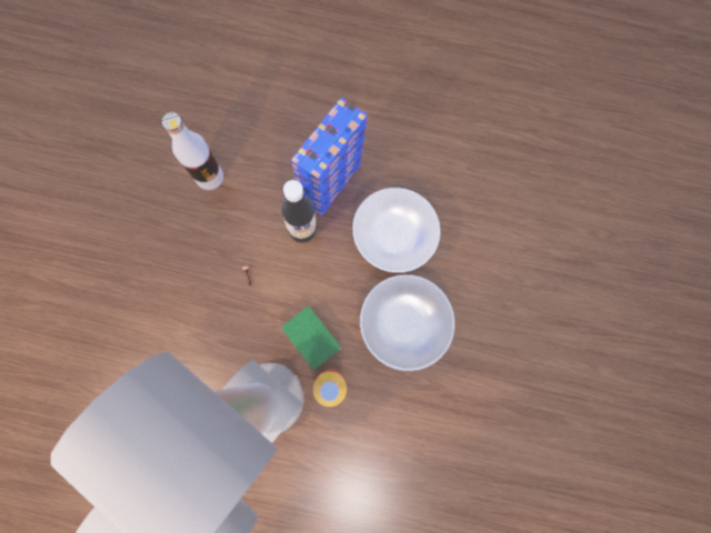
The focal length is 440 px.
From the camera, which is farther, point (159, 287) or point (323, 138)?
point (159, 287)

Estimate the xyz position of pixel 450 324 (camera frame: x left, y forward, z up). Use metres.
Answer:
(-0.188, 0.873, -0.115)

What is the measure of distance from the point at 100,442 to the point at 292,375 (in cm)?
58.6

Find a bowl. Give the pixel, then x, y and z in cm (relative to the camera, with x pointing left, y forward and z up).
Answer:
(396, 230), at (-8.7, 94.9, 7.8)

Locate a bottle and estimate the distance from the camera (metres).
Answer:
(329, 388), 0.715 metres

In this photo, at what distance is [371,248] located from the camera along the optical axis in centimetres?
93.1

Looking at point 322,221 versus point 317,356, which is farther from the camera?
point 322,221

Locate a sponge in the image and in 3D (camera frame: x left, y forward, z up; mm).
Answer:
[311,338], at (85, 859, -140)

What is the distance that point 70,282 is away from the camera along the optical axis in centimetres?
89.6

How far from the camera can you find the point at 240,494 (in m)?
0.277

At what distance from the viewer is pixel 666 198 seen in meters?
1.001

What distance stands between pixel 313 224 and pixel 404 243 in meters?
0.205

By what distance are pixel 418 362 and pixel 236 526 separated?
1.780ft

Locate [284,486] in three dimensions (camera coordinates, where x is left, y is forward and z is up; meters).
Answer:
(0.134, 0.840, -0.420)

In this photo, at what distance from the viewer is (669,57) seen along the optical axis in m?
1.076

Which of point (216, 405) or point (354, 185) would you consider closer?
point (216, 405)

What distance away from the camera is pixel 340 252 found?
3.075ft

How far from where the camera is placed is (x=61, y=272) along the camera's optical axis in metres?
0.899

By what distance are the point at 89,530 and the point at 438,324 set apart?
673 mm

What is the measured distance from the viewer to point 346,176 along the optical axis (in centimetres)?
92.1
